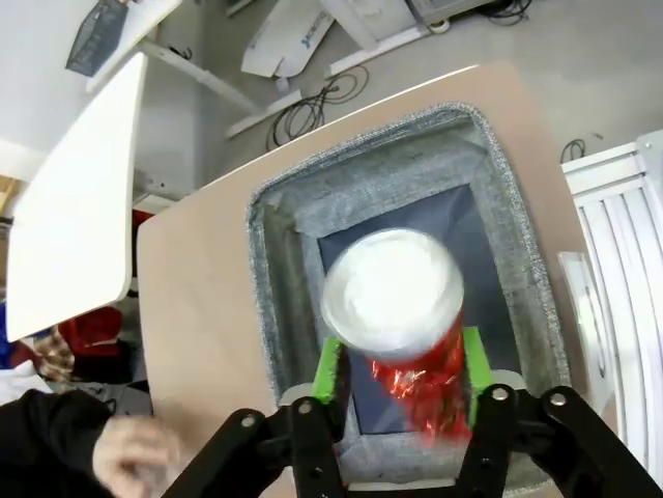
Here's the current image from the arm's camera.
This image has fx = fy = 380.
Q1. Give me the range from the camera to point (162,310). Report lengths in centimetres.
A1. 50.9 cm

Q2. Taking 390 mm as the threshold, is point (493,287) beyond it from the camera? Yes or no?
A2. no

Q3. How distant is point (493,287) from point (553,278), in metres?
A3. 0.053 m

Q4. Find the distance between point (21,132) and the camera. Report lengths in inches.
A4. 40.2 in

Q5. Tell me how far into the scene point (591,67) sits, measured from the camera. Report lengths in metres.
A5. 0.947 m

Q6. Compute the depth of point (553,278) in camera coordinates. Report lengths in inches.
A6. 10.8 in

